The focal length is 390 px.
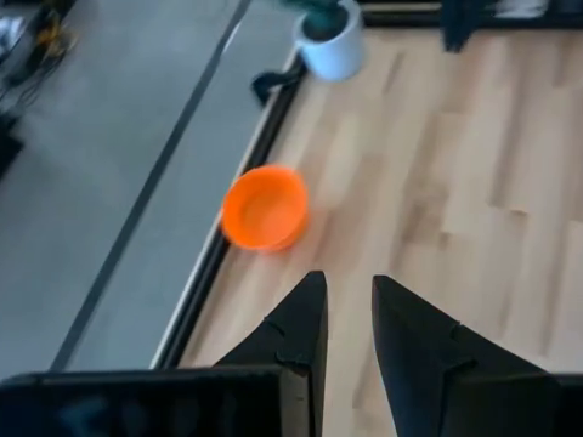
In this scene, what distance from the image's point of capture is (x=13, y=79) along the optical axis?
8.897ft

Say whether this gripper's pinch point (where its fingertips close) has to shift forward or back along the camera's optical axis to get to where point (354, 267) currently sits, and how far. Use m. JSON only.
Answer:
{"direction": "forward", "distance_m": 0.376}

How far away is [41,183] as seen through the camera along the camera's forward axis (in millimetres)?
2244

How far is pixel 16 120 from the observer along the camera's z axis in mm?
2563

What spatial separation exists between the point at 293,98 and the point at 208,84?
1609 mm

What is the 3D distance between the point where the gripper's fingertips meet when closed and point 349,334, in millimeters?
368

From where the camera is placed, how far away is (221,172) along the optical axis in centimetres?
179.8

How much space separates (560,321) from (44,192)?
244.5 centimetres

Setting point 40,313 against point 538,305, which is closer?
point 538,305

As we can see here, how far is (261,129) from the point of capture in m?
0.618

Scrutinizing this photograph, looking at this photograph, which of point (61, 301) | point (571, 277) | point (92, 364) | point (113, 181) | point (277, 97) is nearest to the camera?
point (571, 277)

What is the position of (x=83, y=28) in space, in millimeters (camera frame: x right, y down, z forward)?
(-1426, -1306, 2785)

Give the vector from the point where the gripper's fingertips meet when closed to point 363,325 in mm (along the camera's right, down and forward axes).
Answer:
(67, 105, 344)

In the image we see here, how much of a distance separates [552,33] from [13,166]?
273.3cm

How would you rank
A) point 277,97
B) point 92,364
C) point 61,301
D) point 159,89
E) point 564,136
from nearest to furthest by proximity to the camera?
point 564,136
point 277,97
point 92,364
point 61,301
point 159,89

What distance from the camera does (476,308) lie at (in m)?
0.415

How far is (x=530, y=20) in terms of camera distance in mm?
521

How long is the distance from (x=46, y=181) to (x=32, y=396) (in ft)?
8.460

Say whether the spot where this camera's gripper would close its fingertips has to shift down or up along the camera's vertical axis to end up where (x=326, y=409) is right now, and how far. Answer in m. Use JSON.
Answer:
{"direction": "down", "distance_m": 0.192}

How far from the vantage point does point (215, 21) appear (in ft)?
7.601

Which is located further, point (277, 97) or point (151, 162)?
point (151, 162)

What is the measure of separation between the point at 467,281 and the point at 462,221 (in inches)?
2.87

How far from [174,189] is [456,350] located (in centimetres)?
189.5

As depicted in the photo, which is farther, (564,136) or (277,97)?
(277,97)

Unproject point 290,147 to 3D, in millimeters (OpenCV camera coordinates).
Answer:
(0, -107, 597)

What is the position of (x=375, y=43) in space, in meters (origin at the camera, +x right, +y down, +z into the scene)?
(0.135, -0.280, 0.619)

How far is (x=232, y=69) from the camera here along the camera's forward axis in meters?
2.076
